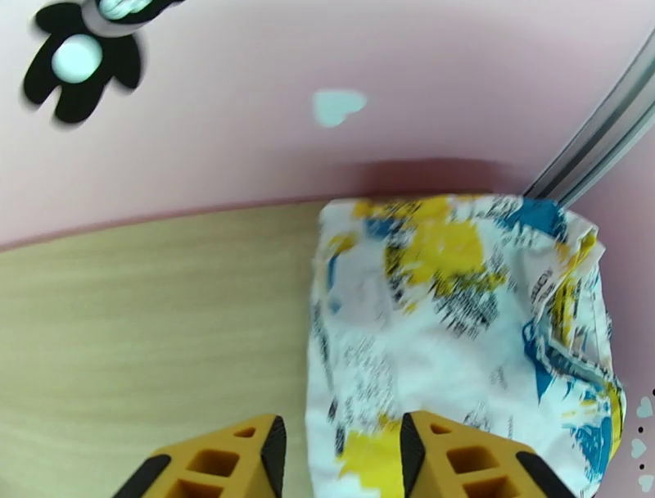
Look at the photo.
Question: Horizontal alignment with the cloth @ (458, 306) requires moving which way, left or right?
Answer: Looks like right.

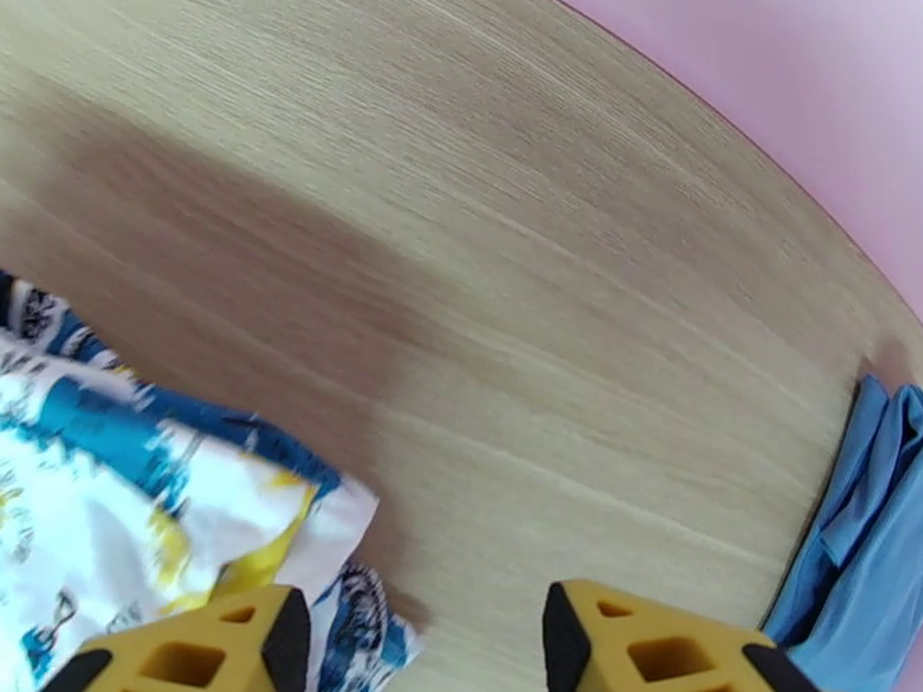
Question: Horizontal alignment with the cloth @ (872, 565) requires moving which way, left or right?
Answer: Looks like right.

